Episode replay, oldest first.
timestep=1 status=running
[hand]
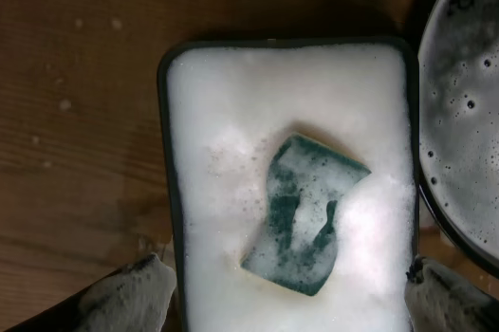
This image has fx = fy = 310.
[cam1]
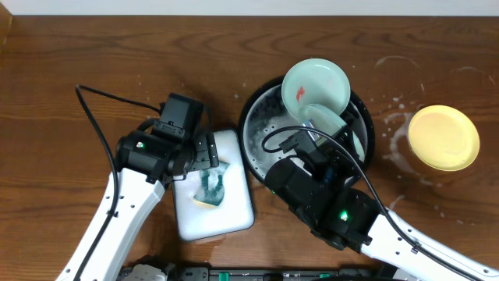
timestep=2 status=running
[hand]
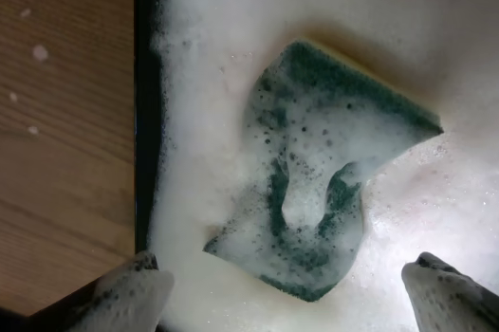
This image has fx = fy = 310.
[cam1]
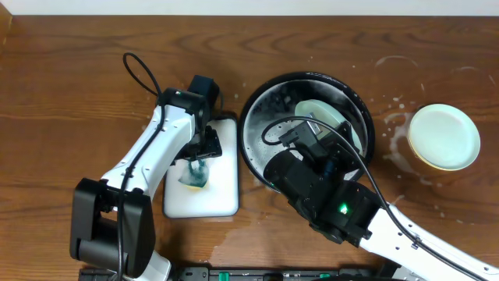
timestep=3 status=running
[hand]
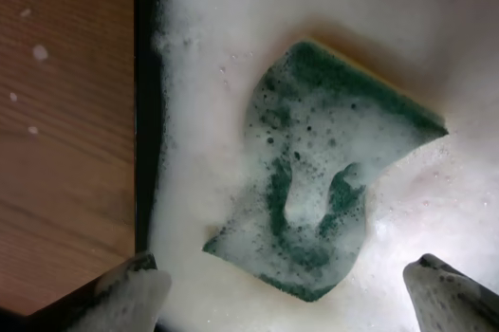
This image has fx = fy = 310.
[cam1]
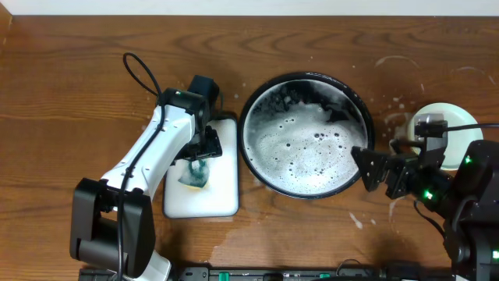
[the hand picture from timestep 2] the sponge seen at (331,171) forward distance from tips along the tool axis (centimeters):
4.8
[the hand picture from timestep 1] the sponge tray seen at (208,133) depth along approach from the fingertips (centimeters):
14.7
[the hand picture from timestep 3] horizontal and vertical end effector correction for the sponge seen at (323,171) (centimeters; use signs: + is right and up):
[1.7, 0.8]
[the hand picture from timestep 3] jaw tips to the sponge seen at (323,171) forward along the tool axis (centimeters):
5.1
